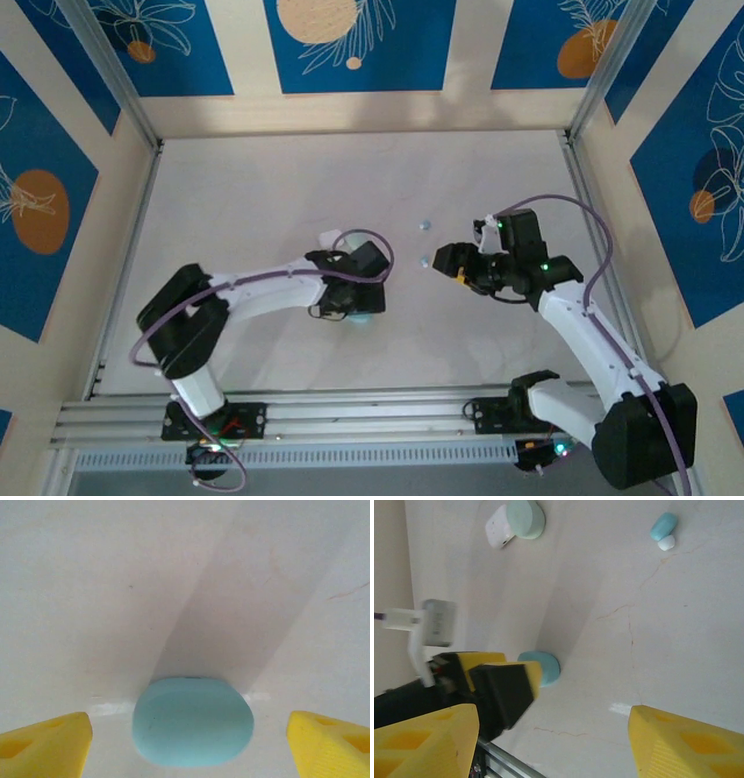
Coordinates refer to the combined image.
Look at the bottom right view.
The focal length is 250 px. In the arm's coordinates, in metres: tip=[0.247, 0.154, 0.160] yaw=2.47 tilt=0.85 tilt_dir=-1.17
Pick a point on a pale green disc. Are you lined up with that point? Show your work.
Pale green disc: pixel (526, 515)
Spot straight below the gripper: (682, 657)
Error right in the image: about -0.165 m
Error up in the image: about 0.143 m
Image right, in the arm's axes = (cos(yaw), sin(yaw)) = (cos(2.47), sin(2.47)) = (-0.783, 0.622)
Image up, in the arm's axes = (-sin(yaw), cos(yaw)) = (-0.622, -0.783)
Move = error right * image right + error up * image up = -0.165 * (-0.783, 0.622) + 0.143 * (-0.622, -0.783) = (0.040, -0.215) m
New position = tip + move = (0.247, 0.154) + (0.040, -0.215) = (0.287, -0.061) m
Length of the move = sqrt(0.040^2 + (-0.215)^2) = 0.219 m
Lined up (within 0.02 m)? 0.219 >= 0.02, so no
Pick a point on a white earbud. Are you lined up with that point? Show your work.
White earbud: pixel (667, 542)
Spot straight below the gripper: (682, 657)
Error right in the image: about -0.013 m
Error up in the image: about 0.092 m
Image right, in the arm's axes = (cos(yaw), sin(yaw)) = (cos(2.47), sin(2.47)) = (-0.783, 0.622)
Image up, in the arm's axes = (-sin(yaw), cos(yaw)) = (-0.622, -0.783)
Move = error right * image right + error up * image up = -0.013 * (-0.783, 0.622) + 0.092 * (-0.622, -0.783) = (-0.047, -0.080) m
New position = tip + move = (0.247, 0.154) + (-0.047, -0.080) = (0.200, 0.074) m
Length of the move = sqrt((-0.047)^2 + (-0.080)^2) = 0.093 m
Lined up (within 0.02 m)? 0.093 >= 0.02, so no
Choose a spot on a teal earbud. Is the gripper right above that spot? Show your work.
Teal earbud: pixel (663, 525)
Spot straight below the gripper: (682, 657)
Error right in the image: about -0.015 m
Error up in the image: about 0.103 m
Image right, in the arm's axes = (cos(yaw), sin(yaw)) = (cos(2.47), sin(2.47)) = (-0.783, 0.622)
Image up, in the arm's axes = (-sin(yaw), cos(yaw)) = (-0.622, -0.783)
Move = error right * image right + error up * image up = -0.015 * (-0.783, 0.622) + 0.103 * (-0.622, -0.783) = (-0.052, -0.090) m
New position = tip + move = (0.247, 0.154) + (-0.052, -0.090) = (0.195, 0.064) m
Length of the move = sqrt((-0.052)^2 + (-0.090)^2) = 0.104 m
Lined up (within 0.02 m)? 0.104 >= 0.02, so no
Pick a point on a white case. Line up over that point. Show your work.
White case: pixel (496, 528)
Spot straight below the gripper: (682, 657)
Error right in the image: about -0.235 m
Error up in the image: about 0.145 m
Image right, in the arm's axes = (cos(yaw), sin(yaw)) = (cos(2.47), sin(2.47)) = (-0.783, 0.622)
Image up, in the arm's axes = (-sin(yaw), cos(yaw)) = (-0.622, -0.783)
Move = error right * image right + error up * image up = -0.235 * (-0.783, 0.622) + 0.145 * (-0.622, -0.783) = (0.094, -0.260) m
New position = tip + move = (0.247, 0.154) + (0.094, -0.260) = (0.341, -0.106) m
Length of the move = sqrt(0.094^2 + (-0.260)^2) = 0.276 m
Lined up before moving (within 0.02 m)? 0.276 >= 0.02, so no
